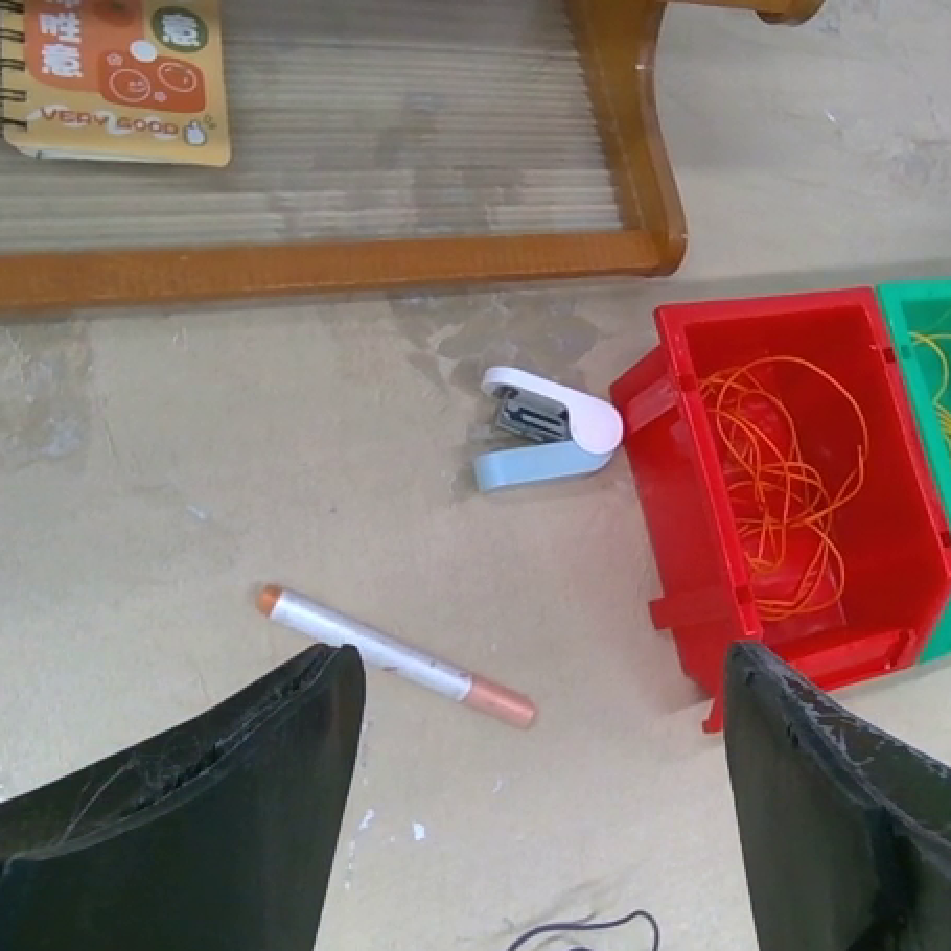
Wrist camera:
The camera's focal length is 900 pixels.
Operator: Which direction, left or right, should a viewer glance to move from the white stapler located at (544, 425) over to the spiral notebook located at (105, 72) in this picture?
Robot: Left.
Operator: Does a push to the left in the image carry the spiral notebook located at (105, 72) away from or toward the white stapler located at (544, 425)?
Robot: Away from.
